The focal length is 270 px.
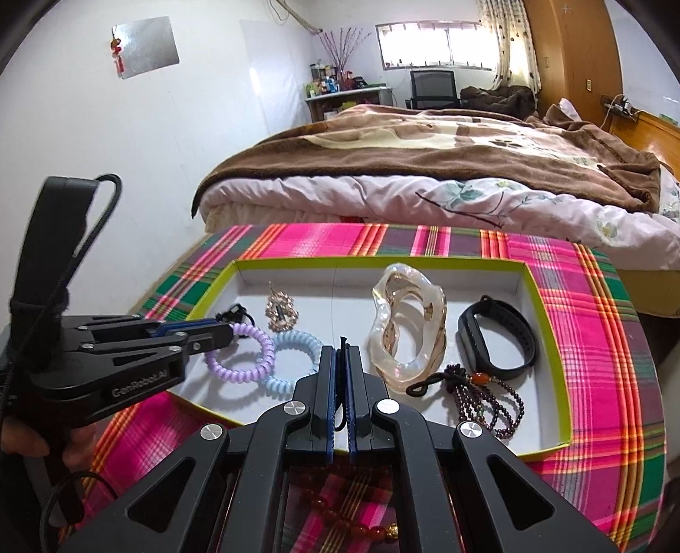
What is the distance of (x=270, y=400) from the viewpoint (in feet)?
0.554

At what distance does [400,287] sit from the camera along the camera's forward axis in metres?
0.186

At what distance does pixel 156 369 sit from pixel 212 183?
31.25 inches

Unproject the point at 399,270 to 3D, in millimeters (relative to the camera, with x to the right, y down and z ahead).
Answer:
(44, -4, 192)

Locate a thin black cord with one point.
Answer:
(342, 343)

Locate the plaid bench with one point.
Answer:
(599, 309)

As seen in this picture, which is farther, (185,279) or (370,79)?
(370,79)

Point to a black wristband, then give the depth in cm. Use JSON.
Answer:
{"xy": [497, 339], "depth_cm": 17.1}

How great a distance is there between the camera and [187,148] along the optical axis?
4.034 ft

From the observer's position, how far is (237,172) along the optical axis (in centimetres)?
70.7

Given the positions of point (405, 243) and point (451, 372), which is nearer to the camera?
point (451, 372)

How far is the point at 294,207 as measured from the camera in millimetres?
655

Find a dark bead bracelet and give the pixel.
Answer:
(487, 404)

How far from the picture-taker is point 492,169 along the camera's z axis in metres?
0.552

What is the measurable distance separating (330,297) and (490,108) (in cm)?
229.3

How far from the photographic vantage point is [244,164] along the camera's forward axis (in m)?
0.740

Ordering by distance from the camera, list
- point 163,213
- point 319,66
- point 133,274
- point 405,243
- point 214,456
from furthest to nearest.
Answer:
point 319,66 > point 163,213 > point 133,274 > point 405,243 > point 214,456

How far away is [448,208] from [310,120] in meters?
2.330

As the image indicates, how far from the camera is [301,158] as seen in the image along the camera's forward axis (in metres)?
0.768

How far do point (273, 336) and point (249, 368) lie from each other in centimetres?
3.2

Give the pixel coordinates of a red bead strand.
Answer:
(339,517)

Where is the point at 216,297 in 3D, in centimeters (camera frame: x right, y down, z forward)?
(-12.0, 1.9, 24.1)
